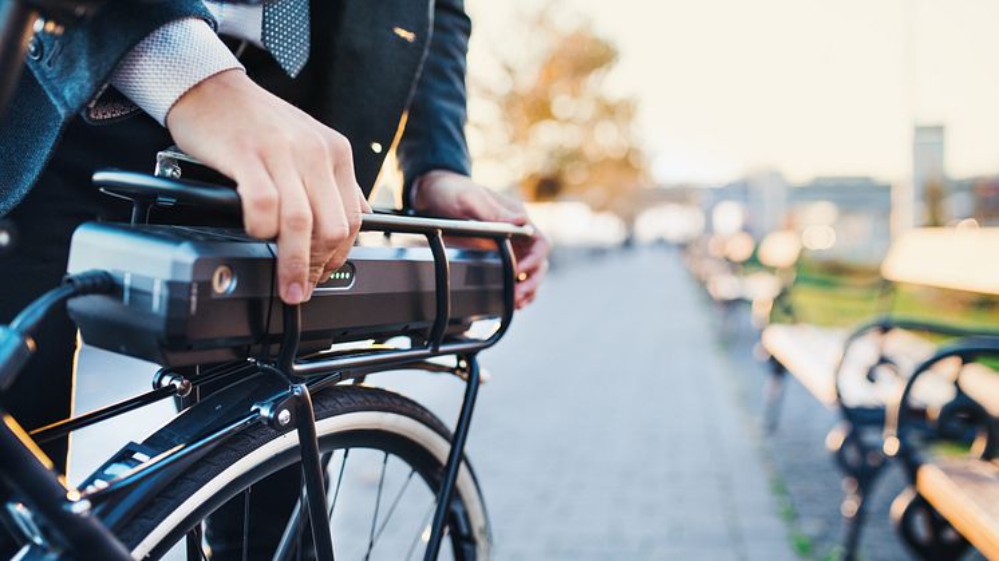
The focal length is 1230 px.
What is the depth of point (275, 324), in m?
0.949
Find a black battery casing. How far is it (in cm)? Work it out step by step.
Location: (249, 303)
Edge pixels: (77, 299), (502, 295)
Size in pixels = sqrt((502 - 77)^2 + (299 - 295)^2) = 425 px
True size: about 31.0 cm
Depth = focal length * true size / size in pixels = 1230 * 31.0 / 425 = 89.7 cm
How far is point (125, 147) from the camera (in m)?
1.154
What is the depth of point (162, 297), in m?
0.846
